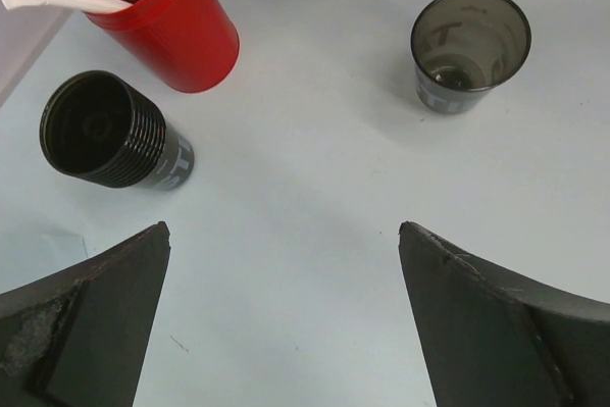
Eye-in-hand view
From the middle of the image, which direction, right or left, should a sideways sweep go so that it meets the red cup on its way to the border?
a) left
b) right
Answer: a
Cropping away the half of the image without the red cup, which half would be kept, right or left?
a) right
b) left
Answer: b
